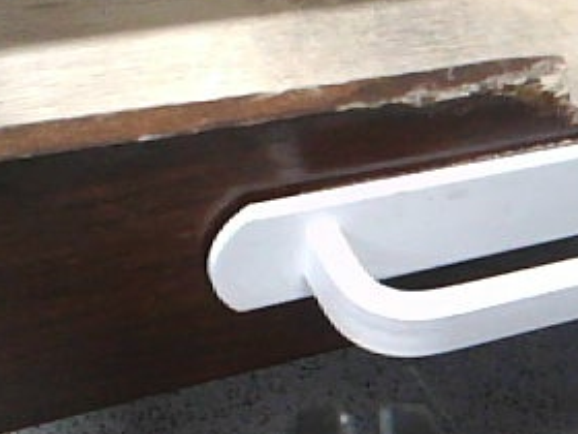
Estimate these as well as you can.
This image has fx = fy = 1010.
**What's the camera's distance to the pulled-out drawer near (83, 298), in inches?**
8 inches

**If I'm looking through this camera, how far away is pixel (451, 368), in inches?**
16 inches

**Find the distance between pixel (31, 211) and the camera. In inches, please.**
8 inches

**Depth estimate for pixel (411, 67), please. In inches, please.**
13 inches

